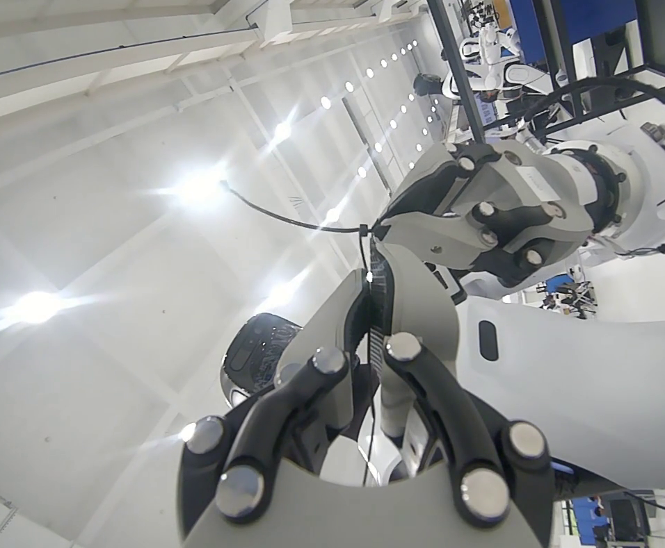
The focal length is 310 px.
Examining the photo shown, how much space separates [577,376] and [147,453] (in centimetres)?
307.8

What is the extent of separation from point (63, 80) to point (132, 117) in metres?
0.514

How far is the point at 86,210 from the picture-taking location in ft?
8.378

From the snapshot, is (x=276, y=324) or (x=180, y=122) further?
(x=180, y=122)

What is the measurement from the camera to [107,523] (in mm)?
2440

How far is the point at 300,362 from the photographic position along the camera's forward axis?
0.092 m

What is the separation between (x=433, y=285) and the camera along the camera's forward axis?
0.098 m

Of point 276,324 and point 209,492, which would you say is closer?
point 209,492

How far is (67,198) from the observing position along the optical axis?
249.0 cm

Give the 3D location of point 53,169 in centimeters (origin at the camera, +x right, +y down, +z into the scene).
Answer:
(-192.3, -75.3, 245.7)

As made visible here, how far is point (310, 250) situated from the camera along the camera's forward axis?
4.058m

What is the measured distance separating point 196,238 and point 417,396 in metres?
3.269

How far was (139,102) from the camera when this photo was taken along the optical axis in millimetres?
2921

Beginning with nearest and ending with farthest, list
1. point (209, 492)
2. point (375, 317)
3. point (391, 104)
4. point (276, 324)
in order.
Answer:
point (209, 492) → point (375, 317) → point (276, 324) → point (391, 104)

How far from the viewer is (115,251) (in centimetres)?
264.6

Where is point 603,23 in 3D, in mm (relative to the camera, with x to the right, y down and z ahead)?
(1065, -986, 1031)

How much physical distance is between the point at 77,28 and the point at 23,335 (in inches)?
92.07

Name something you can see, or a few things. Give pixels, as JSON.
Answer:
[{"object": "zip tie", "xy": [303, 226]}]
